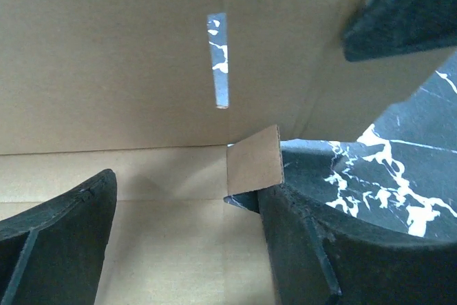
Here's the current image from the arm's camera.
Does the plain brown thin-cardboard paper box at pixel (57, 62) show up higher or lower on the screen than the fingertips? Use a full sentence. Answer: In the picture, the plain brown thin-cardboard paper box at pixel (57, 62) appears higher than the fingertips.
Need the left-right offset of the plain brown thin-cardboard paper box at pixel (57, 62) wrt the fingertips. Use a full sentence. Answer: Laterally, the plain brown thin-cardboard paper box at pixel (57, 62) lies away from the gripper tips by 1.6 in left.
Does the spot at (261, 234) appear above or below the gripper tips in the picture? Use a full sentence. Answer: The spot at (261, 234) appears below the gripper tips in the picture.
